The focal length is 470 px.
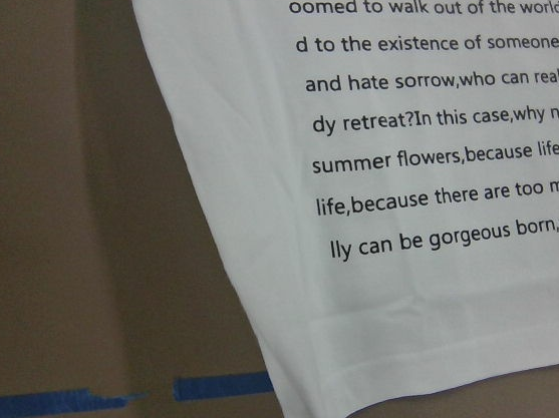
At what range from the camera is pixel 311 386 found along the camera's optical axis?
0.187 meters

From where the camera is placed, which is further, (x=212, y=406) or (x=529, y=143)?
(x=529, y=143)

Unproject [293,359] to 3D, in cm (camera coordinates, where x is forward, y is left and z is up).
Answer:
(18.9, -0.6, -6.1)

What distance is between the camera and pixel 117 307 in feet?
0.712

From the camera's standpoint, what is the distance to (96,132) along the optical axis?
0.226 m

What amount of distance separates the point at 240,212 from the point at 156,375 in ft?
0.279

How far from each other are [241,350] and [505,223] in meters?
0.159

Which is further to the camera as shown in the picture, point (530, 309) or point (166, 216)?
point (530, 309)

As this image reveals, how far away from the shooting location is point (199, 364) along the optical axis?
0.721 feet

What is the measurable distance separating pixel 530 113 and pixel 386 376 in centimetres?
17.0

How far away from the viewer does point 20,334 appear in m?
0.208

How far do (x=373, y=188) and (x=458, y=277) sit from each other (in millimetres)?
66

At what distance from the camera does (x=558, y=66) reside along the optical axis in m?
0.275

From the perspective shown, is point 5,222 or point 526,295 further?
point 526,295

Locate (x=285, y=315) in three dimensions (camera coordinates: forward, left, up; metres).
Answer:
(0.197, -0.003, -0.045)

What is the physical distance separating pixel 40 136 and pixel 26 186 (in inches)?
0.96

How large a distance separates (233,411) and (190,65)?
166mm

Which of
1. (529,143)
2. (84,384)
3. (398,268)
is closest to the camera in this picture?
(84,384)

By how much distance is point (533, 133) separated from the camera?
0.266 meters

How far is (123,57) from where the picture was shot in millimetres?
232

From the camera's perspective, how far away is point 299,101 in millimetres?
242

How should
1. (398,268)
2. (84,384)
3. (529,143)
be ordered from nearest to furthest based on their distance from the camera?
(84,384), (398,268), (529,143)

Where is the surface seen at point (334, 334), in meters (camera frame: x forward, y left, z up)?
(0.234, -0.028, -0.063)
